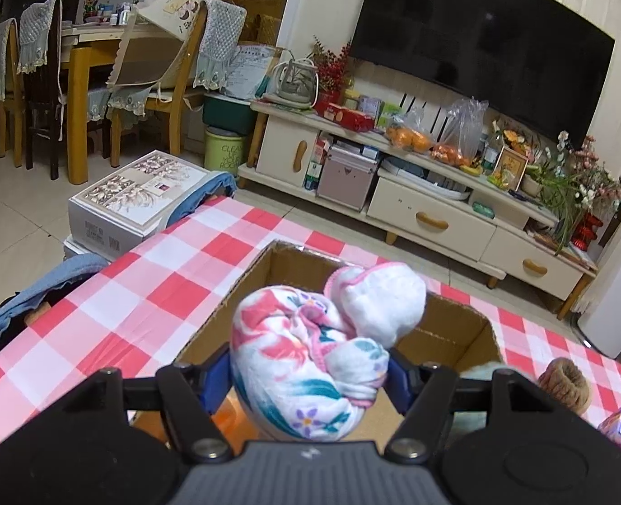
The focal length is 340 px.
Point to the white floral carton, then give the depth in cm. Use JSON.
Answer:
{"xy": [131, 197], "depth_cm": 46.0}

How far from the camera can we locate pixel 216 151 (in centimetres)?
146.2

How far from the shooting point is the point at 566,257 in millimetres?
1129

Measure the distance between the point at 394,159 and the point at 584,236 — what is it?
3.329 feet

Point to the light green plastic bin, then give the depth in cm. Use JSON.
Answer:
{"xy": [225, 151], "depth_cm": 145.3}

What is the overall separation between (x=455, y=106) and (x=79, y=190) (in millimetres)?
1617

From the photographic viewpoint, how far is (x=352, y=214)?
4.441 ft

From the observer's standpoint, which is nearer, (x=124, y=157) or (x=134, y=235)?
(x=134, y=235)

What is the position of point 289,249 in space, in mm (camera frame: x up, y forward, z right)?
(3, 273, -17)

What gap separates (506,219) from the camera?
3.923 feet

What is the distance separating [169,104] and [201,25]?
1.183 feet

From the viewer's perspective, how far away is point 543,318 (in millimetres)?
1207

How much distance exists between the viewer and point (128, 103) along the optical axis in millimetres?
1222

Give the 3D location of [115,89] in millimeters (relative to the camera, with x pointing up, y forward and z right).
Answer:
(720, 1164, -839)

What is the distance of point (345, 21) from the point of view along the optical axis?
4.094 feet

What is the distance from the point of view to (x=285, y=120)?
1288 millimetres

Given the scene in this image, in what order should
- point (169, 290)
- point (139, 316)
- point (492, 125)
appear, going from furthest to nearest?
point (492, 125), point (169, 290), point (139, 316)

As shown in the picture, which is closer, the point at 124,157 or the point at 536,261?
the point at 536,261

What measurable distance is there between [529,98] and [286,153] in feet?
3.57
